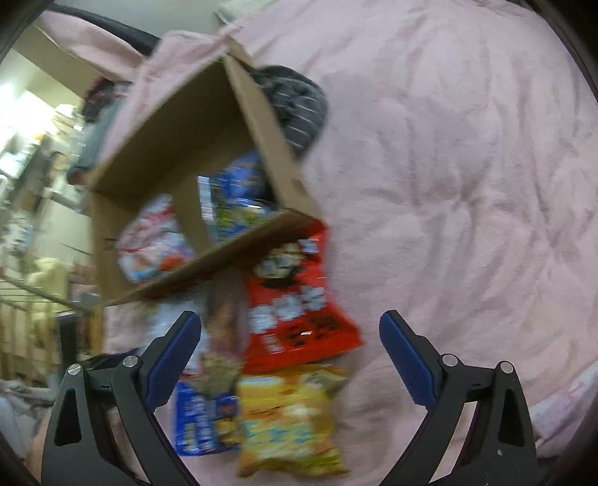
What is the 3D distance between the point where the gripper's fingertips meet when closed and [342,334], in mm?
43

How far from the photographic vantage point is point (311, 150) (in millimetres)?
249

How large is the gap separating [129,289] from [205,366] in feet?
0.61

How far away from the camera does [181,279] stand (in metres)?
0.21

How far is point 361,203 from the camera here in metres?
0.20

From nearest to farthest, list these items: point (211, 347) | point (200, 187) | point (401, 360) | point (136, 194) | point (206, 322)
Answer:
1. point (401, 360)
2. point (211, 347)
3. point (206, 322)
4. point (200, 187)
5. point (136, 194)

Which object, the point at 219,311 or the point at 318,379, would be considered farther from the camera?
the point at 219,311

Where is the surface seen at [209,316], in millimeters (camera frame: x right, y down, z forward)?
(-83, 69, 222)

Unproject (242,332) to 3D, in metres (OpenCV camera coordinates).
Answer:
(-0.046, 0.081, 0.209)

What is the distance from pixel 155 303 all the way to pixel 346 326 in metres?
0.21

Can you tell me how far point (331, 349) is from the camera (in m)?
0.15

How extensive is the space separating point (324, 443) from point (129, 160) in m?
0.37

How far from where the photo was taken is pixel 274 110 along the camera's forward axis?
0.802 feet

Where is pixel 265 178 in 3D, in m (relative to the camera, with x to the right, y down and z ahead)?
(-0.020, -0.060, 0.190)

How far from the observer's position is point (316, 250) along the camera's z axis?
17.1cm

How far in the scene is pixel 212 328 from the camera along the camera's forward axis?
20.1 centimetres

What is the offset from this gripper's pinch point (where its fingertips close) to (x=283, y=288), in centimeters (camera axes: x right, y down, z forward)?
(-0.6, -0.8, 3.8)

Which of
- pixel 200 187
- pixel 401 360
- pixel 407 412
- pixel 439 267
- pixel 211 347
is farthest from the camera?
pixel 200 187

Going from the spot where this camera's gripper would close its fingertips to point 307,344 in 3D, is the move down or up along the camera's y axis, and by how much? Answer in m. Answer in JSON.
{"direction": "down", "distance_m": 0.032}

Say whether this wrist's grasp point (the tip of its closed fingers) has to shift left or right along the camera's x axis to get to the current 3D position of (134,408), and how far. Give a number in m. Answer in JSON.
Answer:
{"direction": "left", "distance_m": 0.047}

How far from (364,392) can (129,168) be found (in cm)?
36.9

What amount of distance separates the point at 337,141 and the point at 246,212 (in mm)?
134

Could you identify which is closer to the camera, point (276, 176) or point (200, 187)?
point (276, 176)

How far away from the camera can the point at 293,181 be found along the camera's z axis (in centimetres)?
17.2

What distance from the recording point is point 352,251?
7.44 inches

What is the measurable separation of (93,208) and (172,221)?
0.14 meters

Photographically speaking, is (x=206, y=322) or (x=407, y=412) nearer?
(x=407, y=412)
